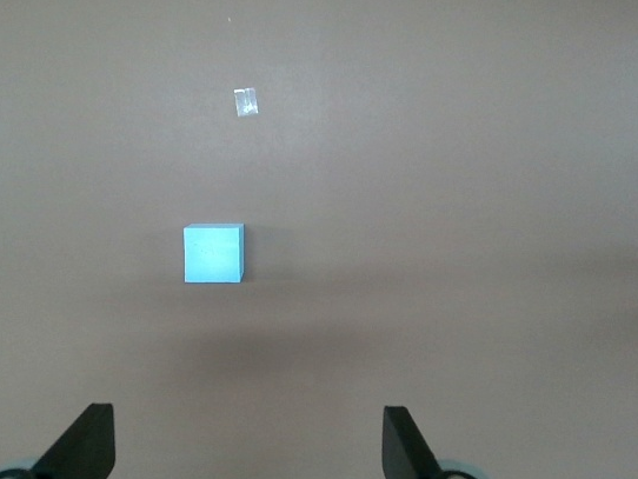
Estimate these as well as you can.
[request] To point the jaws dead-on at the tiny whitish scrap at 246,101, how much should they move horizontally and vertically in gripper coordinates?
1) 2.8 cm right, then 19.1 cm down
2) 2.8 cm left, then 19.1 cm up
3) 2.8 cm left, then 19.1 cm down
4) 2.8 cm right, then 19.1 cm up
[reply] 2
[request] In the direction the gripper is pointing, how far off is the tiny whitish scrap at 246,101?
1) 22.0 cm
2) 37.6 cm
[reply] 2
